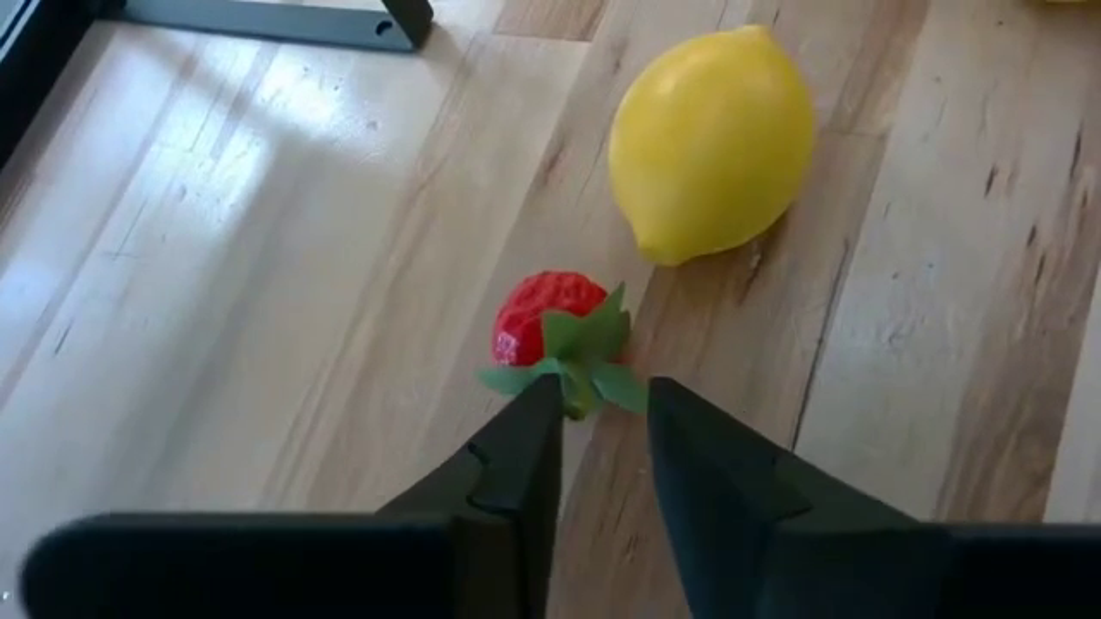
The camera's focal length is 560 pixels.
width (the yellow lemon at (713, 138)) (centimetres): 4.5
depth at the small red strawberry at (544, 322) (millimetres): 110
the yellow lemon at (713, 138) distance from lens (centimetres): 11.4
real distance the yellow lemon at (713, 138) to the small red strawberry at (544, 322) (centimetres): 5.1
